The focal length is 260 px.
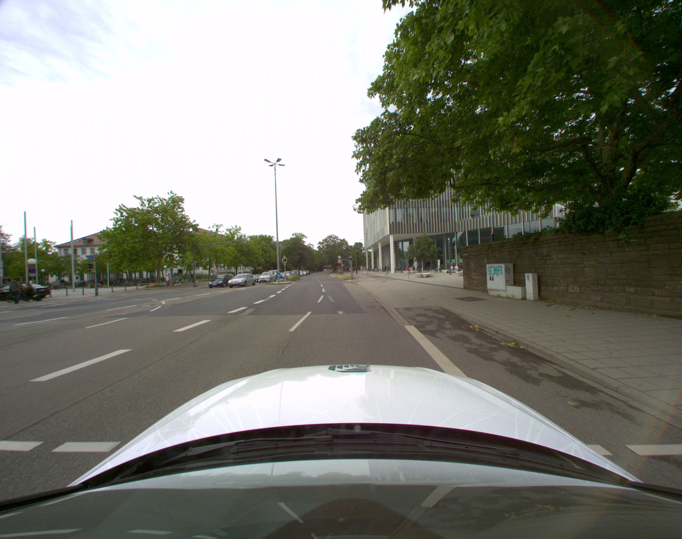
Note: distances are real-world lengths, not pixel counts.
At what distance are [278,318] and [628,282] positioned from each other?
9.50m

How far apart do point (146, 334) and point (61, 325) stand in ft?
13.3

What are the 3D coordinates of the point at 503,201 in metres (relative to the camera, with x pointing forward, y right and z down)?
(16.37, 10.10, -4.22)

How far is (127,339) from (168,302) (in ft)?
29.6

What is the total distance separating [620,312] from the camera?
633 centimetres

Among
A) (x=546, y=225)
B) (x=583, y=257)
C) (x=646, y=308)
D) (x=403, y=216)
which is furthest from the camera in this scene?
(x=403, y=216)

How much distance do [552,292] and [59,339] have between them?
13.9 meters

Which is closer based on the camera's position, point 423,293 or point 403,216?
point 423,293

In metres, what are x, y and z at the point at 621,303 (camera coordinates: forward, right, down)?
(6.62, 7.15, 0.89)

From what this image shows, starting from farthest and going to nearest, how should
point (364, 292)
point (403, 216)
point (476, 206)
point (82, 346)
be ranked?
point (403, 216) → point (476, 206) → point (364, 292) → point (82, 346)

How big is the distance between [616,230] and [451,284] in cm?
1088

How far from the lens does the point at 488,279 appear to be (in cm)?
1122

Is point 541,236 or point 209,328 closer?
point 209,328

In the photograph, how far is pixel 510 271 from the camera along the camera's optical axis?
1020 centimetres

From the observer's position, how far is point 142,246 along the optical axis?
3079 centimetres

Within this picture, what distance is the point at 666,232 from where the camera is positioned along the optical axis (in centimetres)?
571

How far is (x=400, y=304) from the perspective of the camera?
10.3 m

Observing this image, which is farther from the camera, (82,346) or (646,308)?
(646,308)

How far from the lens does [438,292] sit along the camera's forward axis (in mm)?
13212

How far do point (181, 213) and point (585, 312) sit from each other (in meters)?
38.7

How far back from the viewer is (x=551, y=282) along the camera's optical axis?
8552mm

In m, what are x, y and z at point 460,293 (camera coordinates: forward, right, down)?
(12.12, 5.47, 1.20)

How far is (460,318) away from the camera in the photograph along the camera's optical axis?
747 centimetres
